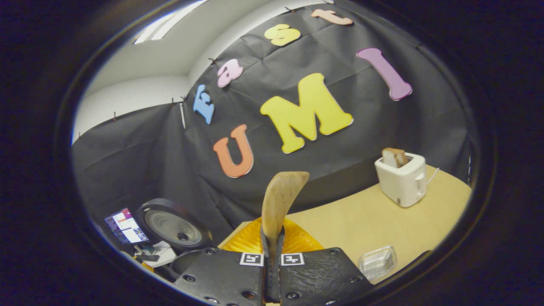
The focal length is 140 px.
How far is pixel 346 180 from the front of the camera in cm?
56.6

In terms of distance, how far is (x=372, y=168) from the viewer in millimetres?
493

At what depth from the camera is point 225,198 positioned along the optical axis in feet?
3.211

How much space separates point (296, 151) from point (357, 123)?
12.09 inches

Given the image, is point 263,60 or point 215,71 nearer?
point 263,60

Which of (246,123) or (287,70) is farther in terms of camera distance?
(246,123)

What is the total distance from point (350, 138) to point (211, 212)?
3.633ft

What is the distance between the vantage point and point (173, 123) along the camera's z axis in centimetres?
99.1

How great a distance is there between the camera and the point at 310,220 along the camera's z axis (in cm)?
59.1

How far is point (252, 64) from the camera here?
580 millimetres

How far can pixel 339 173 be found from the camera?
1.852 ft

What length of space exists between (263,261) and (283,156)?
0.617 metres

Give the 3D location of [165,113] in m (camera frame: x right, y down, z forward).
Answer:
(-0.986, -0.548, 0.940)

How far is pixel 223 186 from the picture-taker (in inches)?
36.46

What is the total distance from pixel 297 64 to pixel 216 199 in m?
1.134

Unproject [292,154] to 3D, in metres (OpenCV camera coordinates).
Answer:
(0.102, -0.054, 0.642)

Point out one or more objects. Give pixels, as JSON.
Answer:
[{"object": "clear dish", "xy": [376, 261]}]

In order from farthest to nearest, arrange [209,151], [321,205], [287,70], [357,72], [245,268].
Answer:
[209,151]
[321,205]
[287,70]
[357,72]
[245,268]
